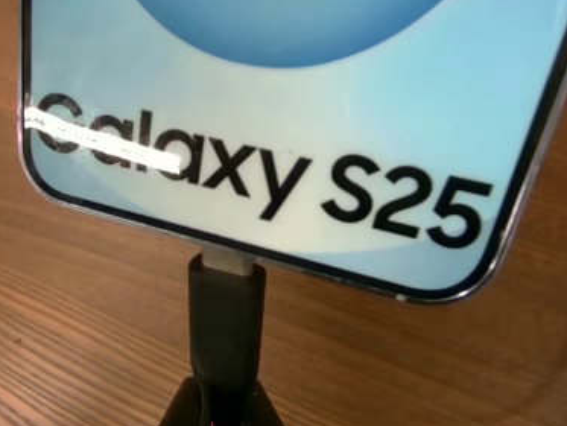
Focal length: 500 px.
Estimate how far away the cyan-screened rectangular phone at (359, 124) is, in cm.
6.6
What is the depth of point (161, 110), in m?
0.068
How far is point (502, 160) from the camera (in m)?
0.057
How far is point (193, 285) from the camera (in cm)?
8.5
